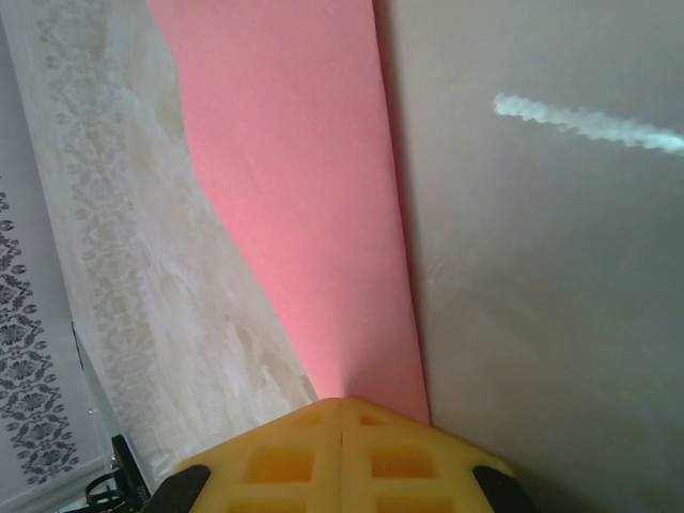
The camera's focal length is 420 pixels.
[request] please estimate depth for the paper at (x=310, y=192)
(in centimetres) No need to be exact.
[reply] 8 cm
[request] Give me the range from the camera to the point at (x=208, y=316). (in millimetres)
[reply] 146 mm
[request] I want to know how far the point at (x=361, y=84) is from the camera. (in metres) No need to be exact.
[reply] 0.06 m
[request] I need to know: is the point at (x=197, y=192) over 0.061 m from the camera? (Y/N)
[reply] Y
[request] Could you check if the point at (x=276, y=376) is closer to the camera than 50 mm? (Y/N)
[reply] N
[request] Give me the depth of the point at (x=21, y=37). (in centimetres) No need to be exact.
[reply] 32 cm
